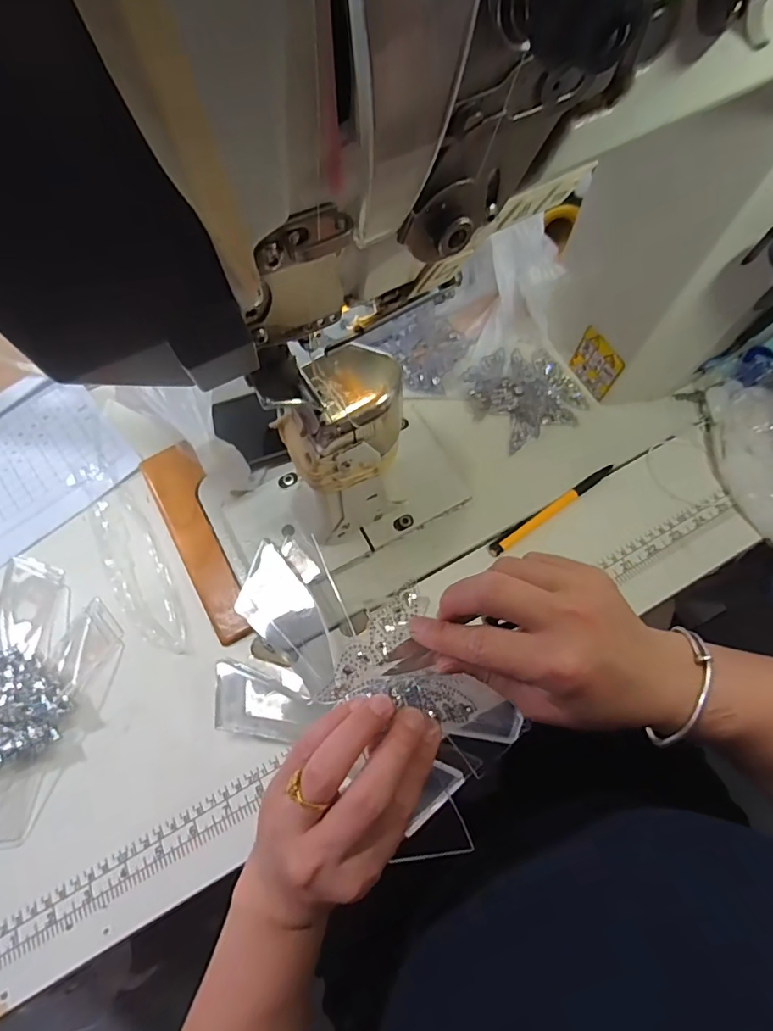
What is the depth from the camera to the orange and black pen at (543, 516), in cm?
45.0
